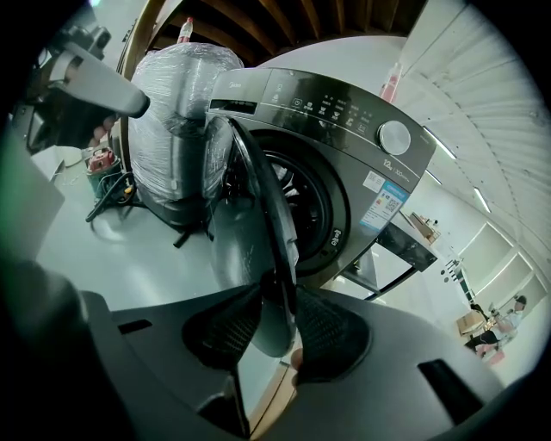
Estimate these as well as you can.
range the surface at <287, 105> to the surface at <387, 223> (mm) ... 339
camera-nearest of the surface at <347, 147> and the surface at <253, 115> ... surface at <347, 147>
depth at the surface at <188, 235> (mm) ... 760
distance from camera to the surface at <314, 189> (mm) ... 292
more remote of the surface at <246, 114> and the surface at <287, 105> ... surface at <246, 114>
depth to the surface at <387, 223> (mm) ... 251
